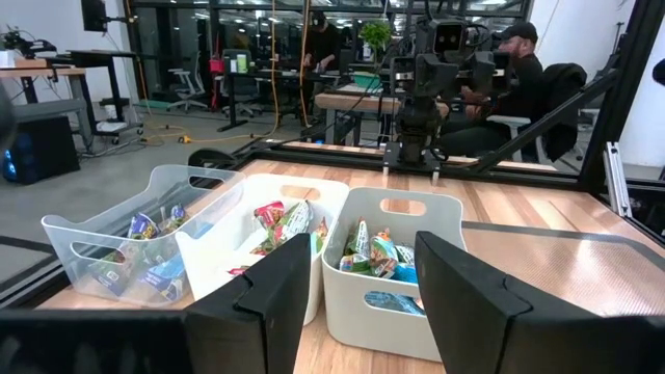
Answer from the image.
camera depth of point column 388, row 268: 34 cm
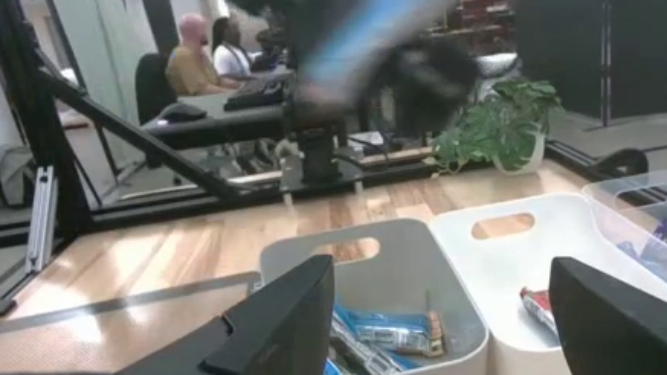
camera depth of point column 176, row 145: 122 cm
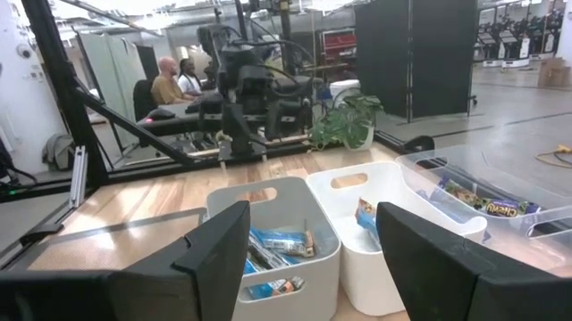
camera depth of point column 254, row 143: 79 cm
